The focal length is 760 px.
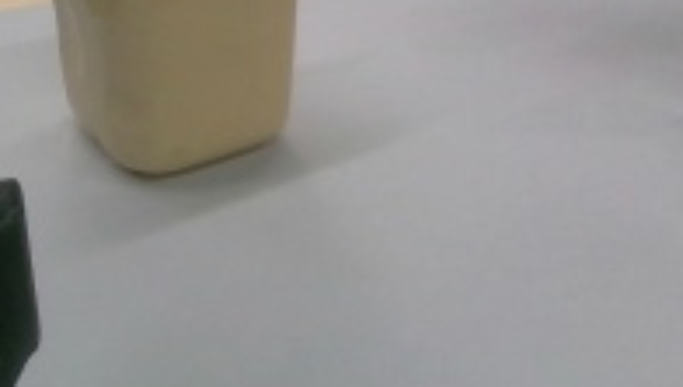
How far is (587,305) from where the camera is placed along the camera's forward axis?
0.27 m

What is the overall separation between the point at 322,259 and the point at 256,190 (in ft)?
0.17

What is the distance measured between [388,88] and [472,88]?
45mm

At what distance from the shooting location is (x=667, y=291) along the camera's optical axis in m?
0.28

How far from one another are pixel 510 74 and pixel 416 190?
0.13 meters

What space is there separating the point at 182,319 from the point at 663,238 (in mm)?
189

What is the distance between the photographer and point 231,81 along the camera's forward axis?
0.30m

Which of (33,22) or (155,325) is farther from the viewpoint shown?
(33,22)

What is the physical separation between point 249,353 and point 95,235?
0.271ft

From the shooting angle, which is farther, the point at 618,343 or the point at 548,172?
the point at 548,172

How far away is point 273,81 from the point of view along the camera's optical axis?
314 millimetres

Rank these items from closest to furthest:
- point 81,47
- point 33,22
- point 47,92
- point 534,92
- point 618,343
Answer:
1. point 618,343
2. point 81,47
3. point 47,92
4. point 534,92
5. point 33,22

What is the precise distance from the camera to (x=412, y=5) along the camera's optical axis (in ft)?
1.61

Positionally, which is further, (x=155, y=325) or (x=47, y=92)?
(x=47, y=92)

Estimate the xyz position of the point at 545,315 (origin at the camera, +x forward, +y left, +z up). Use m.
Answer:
(0.262, -0.069, -0.041)

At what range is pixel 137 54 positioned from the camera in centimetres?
27.2

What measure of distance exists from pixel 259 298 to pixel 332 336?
0.097ft

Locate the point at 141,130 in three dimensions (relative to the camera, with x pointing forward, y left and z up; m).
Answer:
(0.291, 0.079, 0.025)

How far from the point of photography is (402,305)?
0.26 meters

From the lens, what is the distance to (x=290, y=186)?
1.029 ft

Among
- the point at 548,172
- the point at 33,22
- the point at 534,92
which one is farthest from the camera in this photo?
the point at 33,22

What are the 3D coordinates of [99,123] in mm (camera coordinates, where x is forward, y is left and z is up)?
(306, 100, 29)

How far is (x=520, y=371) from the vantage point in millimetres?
241
